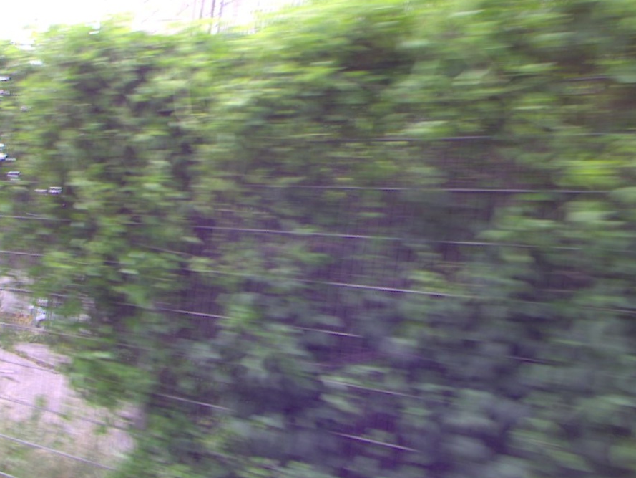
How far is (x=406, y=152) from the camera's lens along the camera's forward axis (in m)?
3.08

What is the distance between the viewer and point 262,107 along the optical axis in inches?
122

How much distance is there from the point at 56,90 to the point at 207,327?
4.27 ft

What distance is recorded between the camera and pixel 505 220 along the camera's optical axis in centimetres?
261

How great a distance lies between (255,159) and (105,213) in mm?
883

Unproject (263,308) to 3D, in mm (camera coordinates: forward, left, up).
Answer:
(3074, 242, -295)

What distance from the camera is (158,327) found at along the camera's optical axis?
3266 millimetres

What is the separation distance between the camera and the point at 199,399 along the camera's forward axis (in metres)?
3.27

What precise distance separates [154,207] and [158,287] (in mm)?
364

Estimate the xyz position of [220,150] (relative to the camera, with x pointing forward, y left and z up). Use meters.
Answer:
(3.11, 0.43, 0.37)

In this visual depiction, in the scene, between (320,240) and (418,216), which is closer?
(418,216)

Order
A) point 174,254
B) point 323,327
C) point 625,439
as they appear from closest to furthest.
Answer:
point 625,439 < point 323,327 < point 174,254

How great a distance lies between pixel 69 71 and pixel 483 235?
211 cm

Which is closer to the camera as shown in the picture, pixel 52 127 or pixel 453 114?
pixel 453 114

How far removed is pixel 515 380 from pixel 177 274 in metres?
1.63

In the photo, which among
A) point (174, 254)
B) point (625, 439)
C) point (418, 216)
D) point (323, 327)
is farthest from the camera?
point (174, 254)

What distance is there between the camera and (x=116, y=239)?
11.4ft

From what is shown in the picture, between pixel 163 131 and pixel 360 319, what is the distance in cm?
127

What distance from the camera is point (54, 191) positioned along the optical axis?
12.7 feet

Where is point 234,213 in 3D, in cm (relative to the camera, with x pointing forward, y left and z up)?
(362, 43, 12)

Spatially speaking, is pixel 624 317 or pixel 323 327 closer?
pixel 624 317

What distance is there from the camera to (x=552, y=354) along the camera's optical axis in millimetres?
2577

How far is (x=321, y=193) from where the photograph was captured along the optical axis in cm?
319
